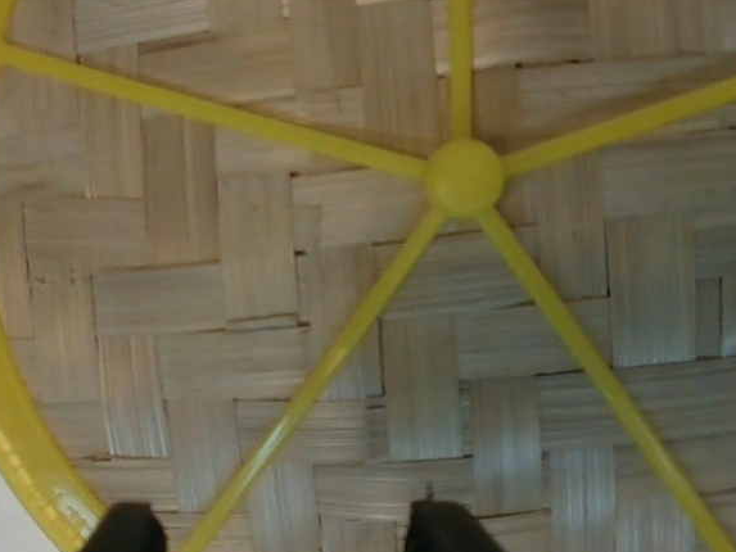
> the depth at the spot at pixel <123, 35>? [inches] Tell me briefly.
From where the picture was taken, the spot at pixel <123, 35> is about 9 in away.
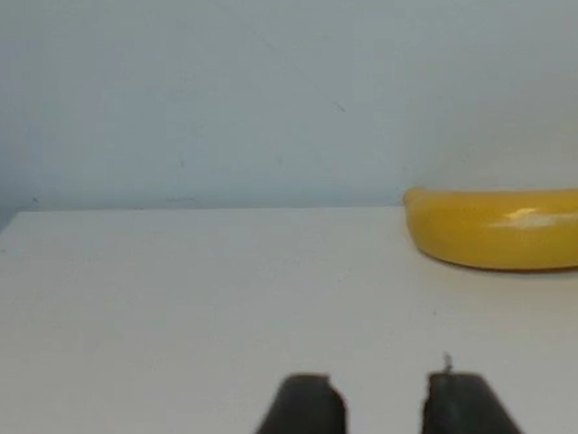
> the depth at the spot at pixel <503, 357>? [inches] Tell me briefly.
From where the picture was taken, the spot at pixel <503, 357> is about 19 in away.
